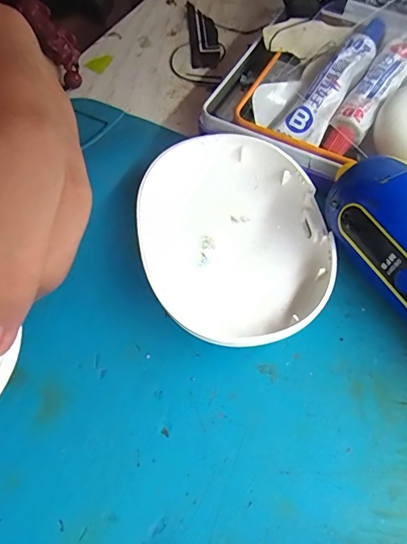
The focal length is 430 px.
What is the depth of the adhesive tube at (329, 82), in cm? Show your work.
Edge pixels: (384, 22), (294, 138)
Actual size: about 6.5 cm
Apparent size = sqrt((384 - 294)^2 + (138 - 22)^2) = 147 px
Depth = focal length * actual size / apparent size = 430 * 6.5 / 147 = 19.0 cm
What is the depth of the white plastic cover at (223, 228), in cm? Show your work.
Edge pixels: (235, 134), (235, 348)
Actual size: about 7.8 cm
Apparent size = 348 - 134 = 214 px
Depth = focal length * actual size / apparent size = 430 * 7.8 / 214 = 15.7 cm
